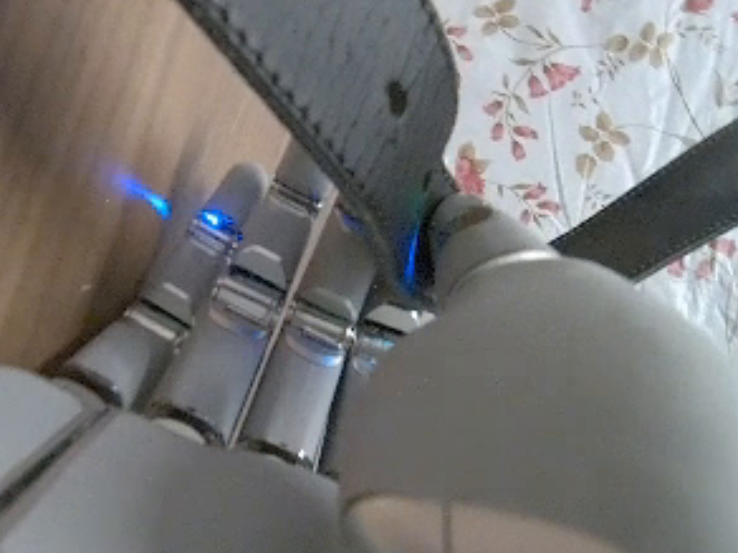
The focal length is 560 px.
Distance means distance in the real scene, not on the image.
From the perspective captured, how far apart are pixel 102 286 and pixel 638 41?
68.4 centimetres

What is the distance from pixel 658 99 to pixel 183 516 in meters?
0.703

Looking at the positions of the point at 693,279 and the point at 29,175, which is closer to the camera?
the point at 29,175

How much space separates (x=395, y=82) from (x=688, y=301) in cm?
60.9

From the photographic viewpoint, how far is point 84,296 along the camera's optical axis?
0.388ft

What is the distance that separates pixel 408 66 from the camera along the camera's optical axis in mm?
92

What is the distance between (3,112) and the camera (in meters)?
0.084

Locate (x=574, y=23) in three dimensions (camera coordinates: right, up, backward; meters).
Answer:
(0.219, 0.252, -0.675)

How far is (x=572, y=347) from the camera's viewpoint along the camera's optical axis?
0.207 ft

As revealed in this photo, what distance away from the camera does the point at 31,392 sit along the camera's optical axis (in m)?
0.072

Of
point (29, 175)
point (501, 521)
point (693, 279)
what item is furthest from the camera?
point (693, 279)

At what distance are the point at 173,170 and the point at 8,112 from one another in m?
0.063

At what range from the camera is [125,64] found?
114 millimetres

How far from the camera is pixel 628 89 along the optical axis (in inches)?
25.92

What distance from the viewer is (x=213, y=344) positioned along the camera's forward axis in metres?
0.106

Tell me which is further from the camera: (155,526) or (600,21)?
(600,21)

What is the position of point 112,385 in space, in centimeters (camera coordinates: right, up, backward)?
(-4.5, -1.7, -9.2)

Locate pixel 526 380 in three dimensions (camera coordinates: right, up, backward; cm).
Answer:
(1.6, -1.0, -6.1)

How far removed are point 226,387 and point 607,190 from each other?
60.6cm

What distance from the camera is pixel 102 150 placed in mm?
114

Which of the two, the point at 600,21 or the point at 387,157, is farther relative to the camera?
the point at 600,21

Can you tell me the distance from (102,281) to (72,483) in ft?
0.244

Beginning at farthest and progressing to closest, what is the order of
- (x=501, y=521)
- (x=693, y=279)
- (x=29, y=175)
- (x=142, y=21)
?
1. (x=693, y=279)
2. (x=142, y=21)
3. (x=29, y=175)
4. (x=501, y=521)
